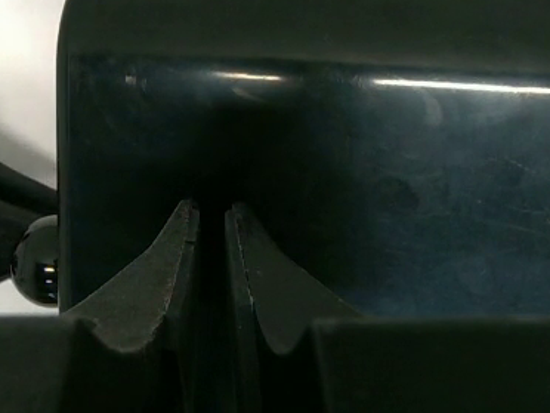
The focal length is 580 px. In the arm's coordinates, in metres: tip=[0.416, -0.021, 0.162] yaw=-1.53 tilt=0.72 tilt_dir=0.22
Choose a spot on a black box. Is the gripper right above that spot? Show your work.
Black box: pixel (376, 153)
Going straight down, the gripper lands at: (213, 213)
Error right in the picture ~ 0.041 m
Error up in the picture ~ 0.016 m
Picture right, in the arm's axes = (cos(yaw), sin(yaw)) = (cos(-1.53), sin(-1.53)) = (0.041, -0.999)
Picture up, in the arm's axes = (-sin(yaw), cos(yaw)) = (0.999, 0.041)
Move = error right * picture right + error up * picture up = 0.041 * (0.041, -0.999) + 0.016 * (0.999, 0.041) = (0.018, -0.040) m
New position = tip + move = (0.416, -0.021) + (0.018, -0.040) = (0.434, -0.061) m
Length of the move = sqrt(0.018**2 + (-0.040)**2) = 0.044 m
Lined up (within 0.02 m)? 0.044 >= 0.02, so no
